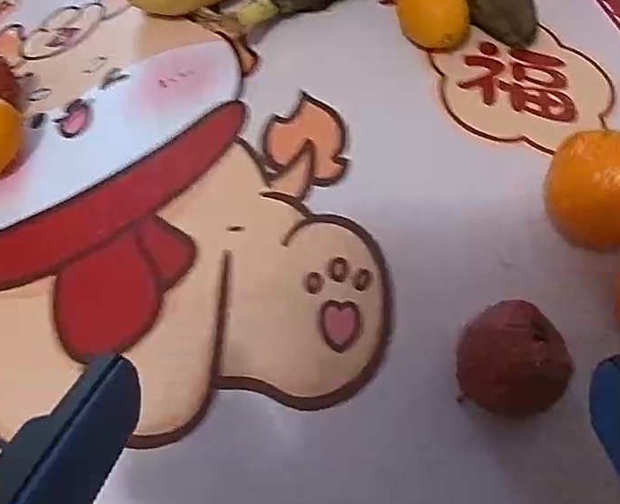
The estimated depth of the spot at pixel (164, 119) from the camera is 219 mm.
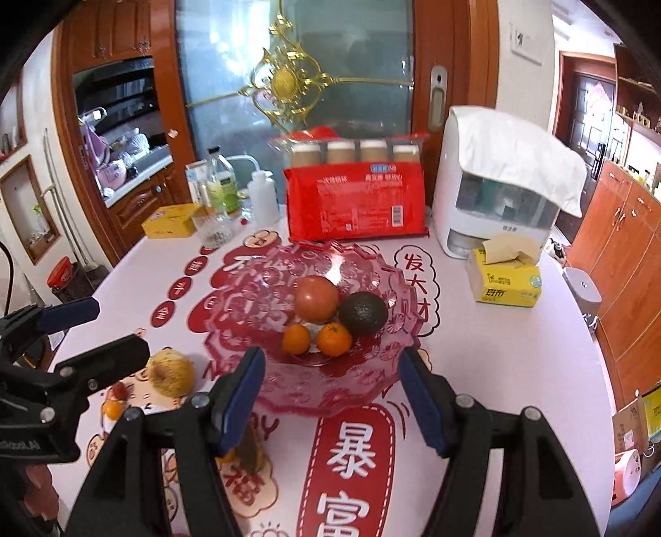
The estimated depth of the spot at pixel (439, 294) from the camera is 406 mm.
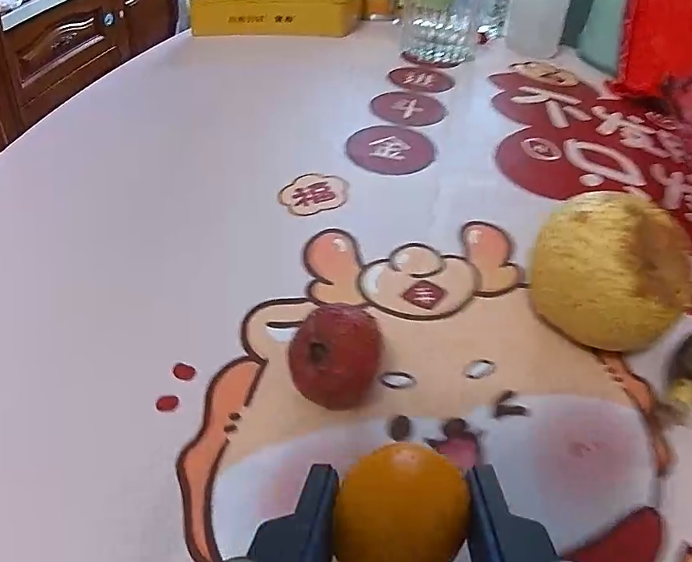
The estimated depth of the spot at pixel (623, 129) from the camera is 361 mm.
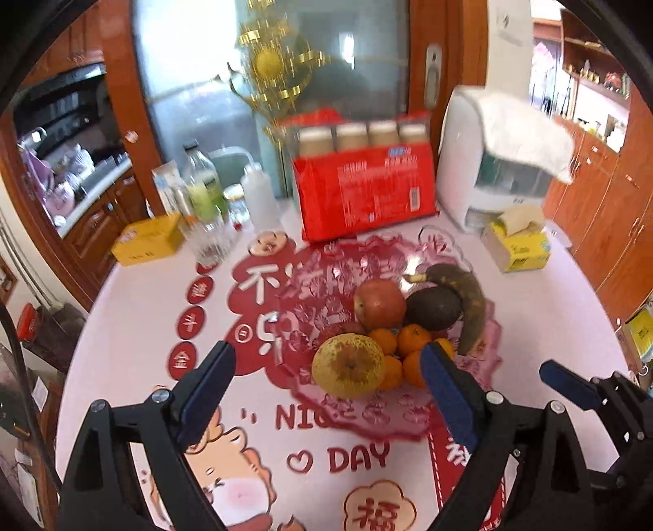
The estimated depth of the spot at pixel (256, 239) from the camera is 480 mm.
